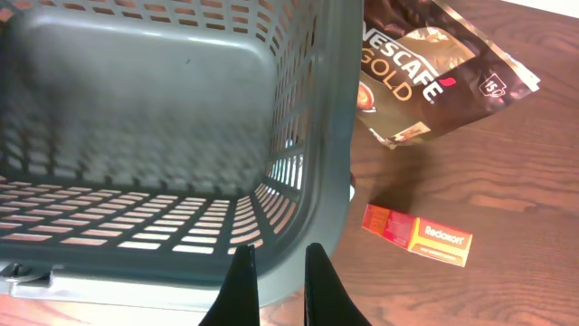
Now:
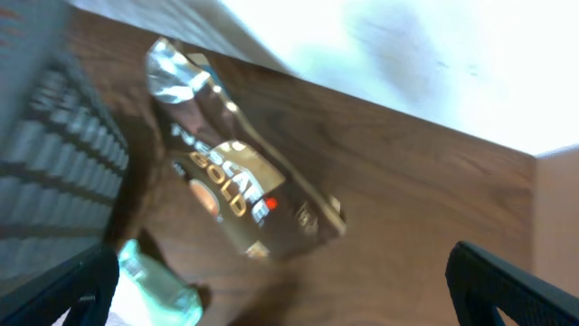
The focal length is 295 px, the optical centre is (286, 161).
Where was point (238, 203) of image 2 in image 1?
[404, 89]
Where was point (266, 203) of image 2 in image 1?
[442, 82]
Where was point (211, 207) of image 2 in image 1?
[364, 101]
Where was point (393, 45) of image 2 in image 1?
out of view
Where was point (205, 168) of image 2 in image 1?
[370, 63]
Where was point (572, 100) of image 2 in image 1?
out of view
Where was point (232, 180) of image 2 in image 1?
[400, 69]
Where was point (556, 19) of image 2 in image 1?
out of view
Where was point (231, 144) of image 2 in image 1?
[421, 31]
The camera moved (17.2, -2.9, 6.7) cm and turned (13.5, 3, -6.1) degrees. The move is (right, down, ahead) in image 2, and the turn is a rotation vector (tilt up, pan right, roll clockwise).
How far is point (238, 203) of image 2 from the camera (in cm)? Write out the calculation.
Match in image 1: (404, 89)
Lens distortion: small
With the camera's turn undone = (404, 89) rotated by (-13.5, -3, 6.1) degrees = (387, 172)
Shift in x = 387 − 238 = 149 px
Pixels from centre = 387 − 286 = 101 px
Depth = (focal length × move right − pixels from centre × move ahead) ÷ shift = (295 × 17.2 − 101 × 6.7) ÷ 149 = (5074 − 676.7) ÷ 149 = 4397.3 ÷ 149 = 29.5 cm
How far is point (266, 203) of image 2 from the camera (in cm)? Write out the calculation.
Match in image 1: (442, 82)
Lens distortion: small
With the camera's turn undone = (442, 82) rotated by (-13.5, -3, 6.1) degrees = (422, 169)
Shift in x = 422 − 266 = 156 px
Pixels from centre = 422 − 286 = 136 px
Depth = (focal length × move right − pixels from centre × move ahead) ÷ shift = (295 × 17.2 − 136 × 6.7) ÷ 156 = (5074 − 911.2) ÷ 156 = 4162.8 ÷ 156 = 26.7 cm
